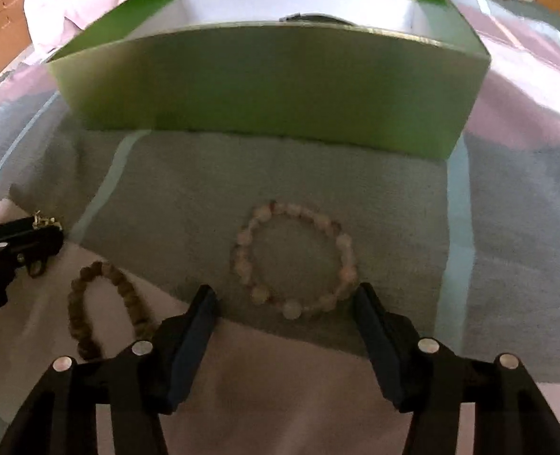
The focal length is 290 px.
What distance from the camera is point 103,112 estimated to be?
170mm

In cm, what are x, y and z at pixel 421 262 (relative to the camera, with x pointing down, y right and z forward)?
(1.7, 6.5, 12.3)

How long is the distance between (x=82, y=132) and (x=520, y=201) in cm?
32.1

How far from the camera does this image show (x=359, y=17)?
9.23 inches

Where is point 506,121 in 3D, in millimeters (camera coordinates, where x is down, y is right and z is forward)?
(-77, 169, 159)

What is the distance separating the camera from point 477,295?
11.1 cm

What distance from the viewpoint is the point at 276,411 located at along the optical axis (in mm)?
98

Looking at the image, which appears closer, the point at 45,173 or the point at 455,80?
the point at 455,80

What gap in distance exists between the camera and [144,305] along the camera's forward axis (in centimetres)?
12.2

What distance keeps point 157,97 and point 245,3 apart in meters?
0.196

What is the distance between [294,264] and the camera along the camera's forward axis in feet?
0.420

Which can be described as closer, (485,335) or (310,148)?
(485,335)

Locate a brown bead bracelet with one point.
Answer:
[108, 311]

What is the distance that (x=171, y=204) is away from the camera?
148mm

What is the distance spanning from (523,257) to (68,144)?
0.324 meters

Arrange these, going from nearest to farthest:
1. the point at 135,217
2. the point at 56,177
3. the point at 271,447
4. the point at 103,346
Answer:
the point at 271,447
the point at 103,346
the point at 135,217
the point at 56,177

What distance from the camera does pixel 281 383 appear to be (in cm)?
10.4

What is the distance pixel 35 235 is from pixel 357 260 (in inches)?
6.94

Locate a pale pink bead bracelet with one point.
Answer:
(295, 261)
